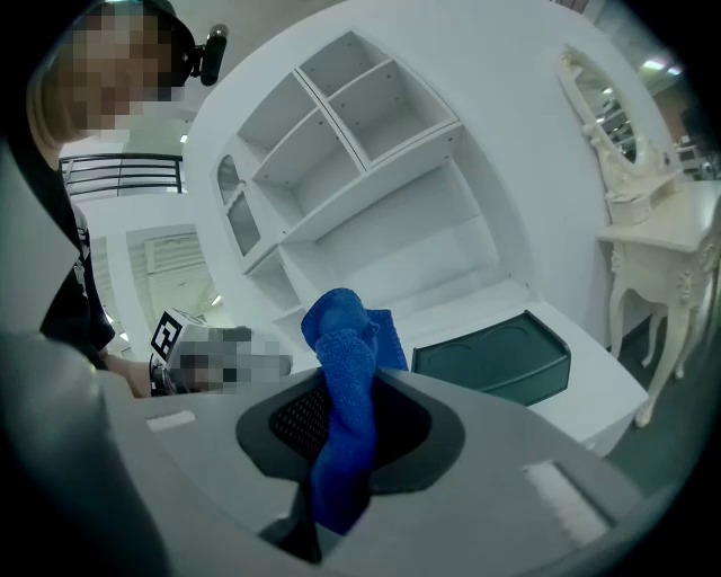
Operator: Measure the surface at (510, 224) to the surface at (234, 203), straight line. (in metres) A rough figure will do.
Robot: 1.04
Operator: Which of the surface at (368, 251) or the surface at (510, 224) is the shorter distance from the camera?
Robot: surface at (510, 224)
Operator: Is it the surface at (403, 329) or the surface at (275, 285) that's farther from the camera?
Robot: surface at (275, 285)
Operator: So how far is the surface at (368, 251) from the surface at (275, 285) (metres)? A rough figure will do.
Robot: 0.51
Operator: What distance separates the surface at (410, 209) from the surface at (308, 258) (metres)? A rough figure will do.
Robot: 0.48
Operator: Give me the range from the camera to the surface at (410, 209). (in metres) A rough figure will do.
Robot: 0.63
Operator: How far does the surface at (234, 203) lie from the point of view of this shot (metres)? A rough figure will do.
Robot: 0.64
